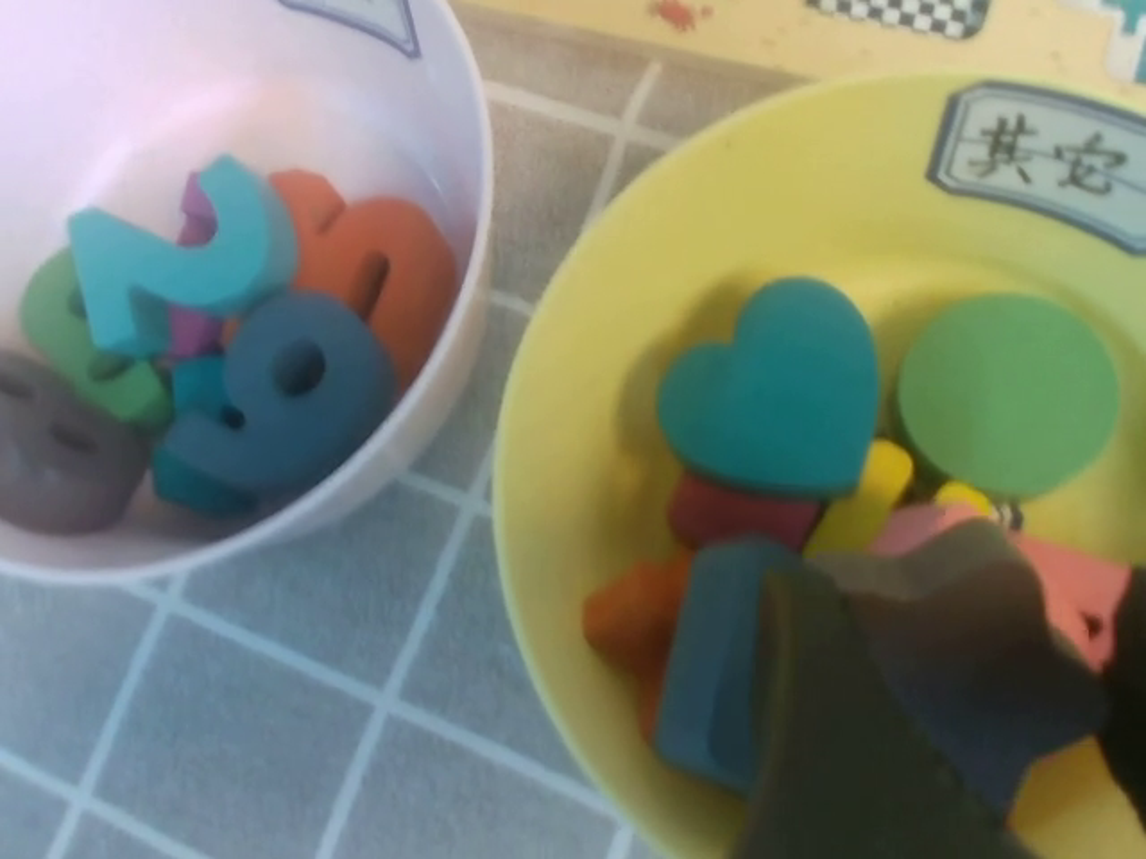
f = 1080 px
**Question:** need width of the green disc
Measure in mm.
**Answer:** Around 33 millimetres, I'd say.

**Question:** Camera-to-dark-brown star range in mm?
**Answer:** About 120 millimetres from the camera.

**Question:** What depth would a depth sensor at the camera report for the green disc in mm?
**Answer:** Its depth is about 175 millimetres.

